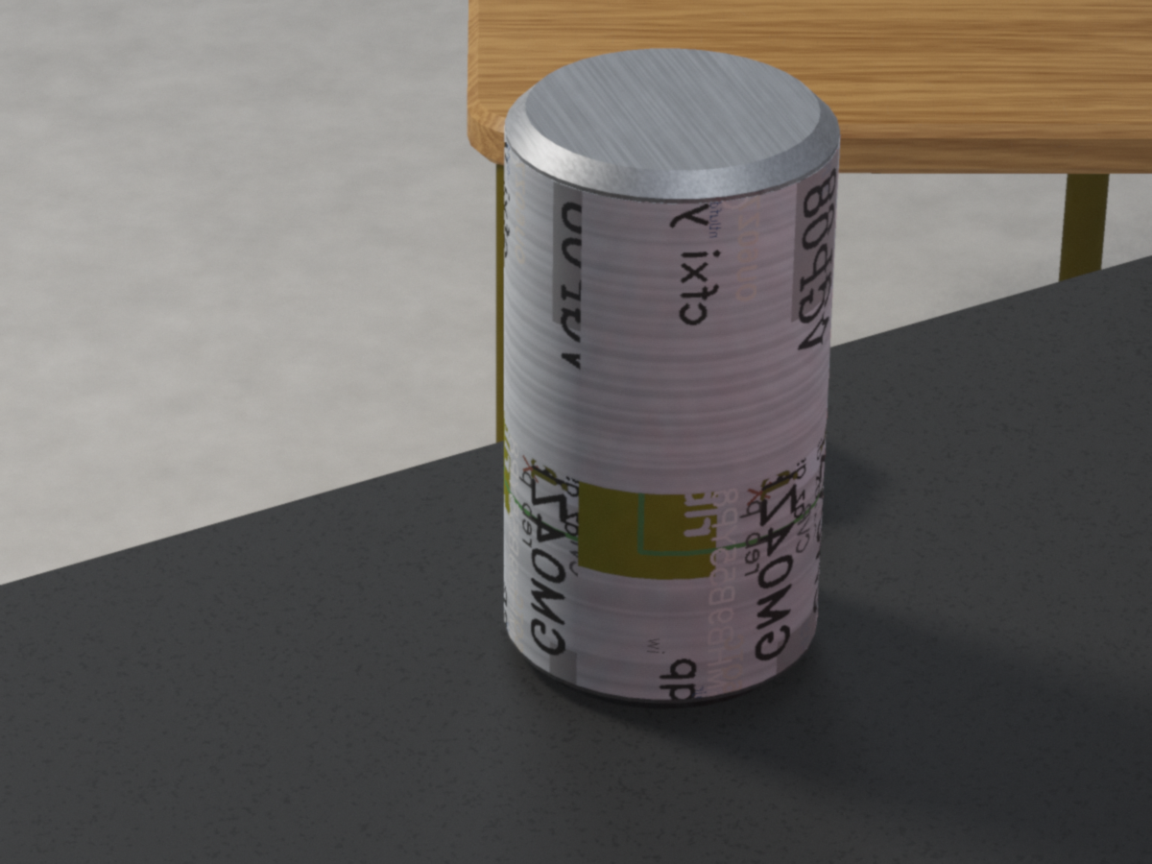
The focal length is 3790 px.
Operator: Determine the distance from the surface at <470, 841> to the can at <666, 372>. Give it in m.
Robot: ~0.10 m
Operator: Distance of the surface at <737, 42> from the lens (m)?
Robot: ~2.16 m
Operator: How far is the can at <666, 372> from me, looking through this camera (m)?
Robot: ~0.74 m
